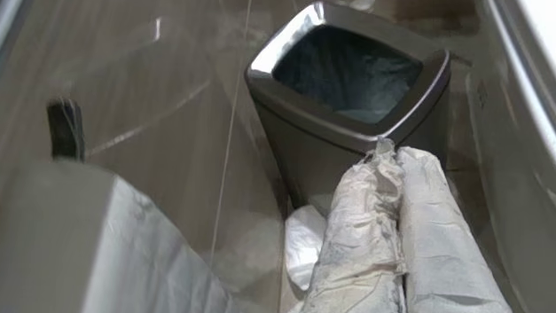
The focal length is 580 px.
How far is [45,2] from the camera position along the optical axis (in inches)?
14.27

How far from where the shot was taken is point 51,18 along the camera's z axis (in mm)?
367

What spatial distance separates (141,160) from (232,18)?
0.34m

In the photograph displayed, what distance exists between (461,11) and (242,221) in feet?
2.26

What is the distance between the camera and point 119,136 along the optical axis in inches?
17.21

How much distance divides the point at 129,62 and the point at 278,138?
32.0 cm

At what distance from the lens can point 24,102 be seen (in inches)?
13.14

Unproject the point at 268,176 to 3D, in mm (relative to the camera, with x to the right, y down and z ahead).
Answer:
(-12, 31, 853)

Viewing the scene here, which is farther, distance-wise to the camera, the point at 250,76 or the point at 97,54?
the point at 250,76

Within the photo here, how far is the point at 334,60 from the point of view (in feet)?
2.59

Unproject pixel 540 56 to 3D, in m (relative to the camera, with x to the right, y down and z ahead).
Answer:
(0.212, -0.081, 0.455)

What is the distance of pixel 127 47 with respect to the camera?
46.1cm

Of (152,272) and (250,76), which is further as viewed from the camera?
(250,76)

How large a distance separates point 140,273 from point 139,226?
0.02 meters

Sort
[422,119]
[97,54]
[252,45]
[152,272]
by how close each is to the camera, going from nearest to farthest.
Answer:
[152,272] → [97,54] → [422,119] → [252,45]

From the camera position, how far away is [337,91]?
817mm

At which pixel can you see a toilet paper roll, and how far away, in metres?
[58,296], 0.219 metres

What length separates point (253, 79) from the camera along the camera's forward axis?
708 millimetres
